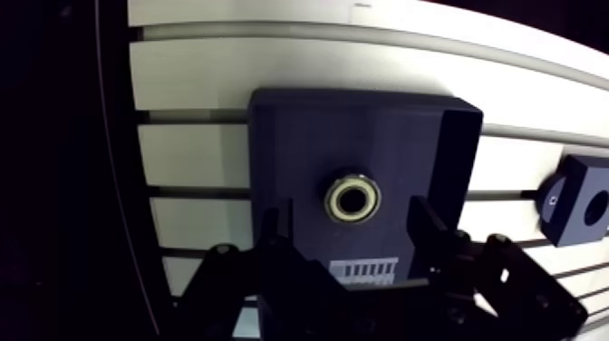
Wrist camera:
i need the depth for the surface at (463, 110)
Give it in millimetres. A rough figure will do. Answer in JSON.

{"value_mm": 171}

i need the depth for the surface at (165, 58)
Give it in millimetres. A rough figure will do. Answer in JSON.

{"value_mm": 177}

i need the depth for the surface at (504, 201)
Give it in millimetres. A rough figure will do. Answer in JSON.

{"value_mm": 229}

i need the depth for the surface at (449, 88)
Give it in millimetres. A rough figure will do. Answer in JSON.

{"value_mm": 191}

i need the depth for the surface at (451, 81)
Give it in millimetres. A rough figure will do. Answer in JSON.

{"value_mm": 189}

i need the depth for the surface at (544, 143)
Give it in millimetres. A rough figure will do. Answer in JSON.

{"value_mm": 208}

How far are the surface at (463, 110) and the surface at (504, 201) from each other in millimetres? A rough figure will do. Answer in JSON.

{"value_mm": 106}

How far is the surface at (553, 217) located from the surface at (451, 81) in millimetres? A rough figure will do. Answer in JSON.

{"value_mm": 155}

